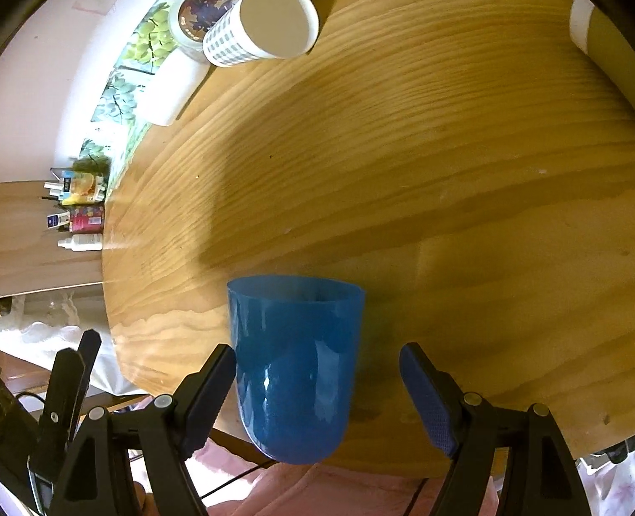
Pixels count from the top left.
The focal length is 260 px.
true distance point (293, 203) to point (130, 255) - 0.35 meters.
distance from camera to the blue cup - 0.10 meters.
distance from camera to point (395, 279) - 0.13 meters.
